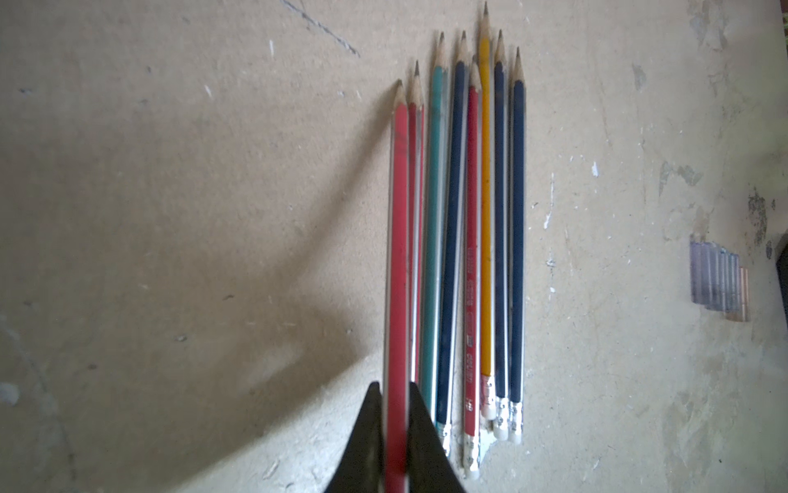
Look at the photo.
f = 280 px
hand lateral shift for the red pencil at <474, 88> (centimeters; positive means right):
3.9
the teal pencil at <439, 89> side relative to gripper (left/right):
right
the teal pencil at <439, 89> approach-axis distance ahead of gripper (centimeters):
7.6
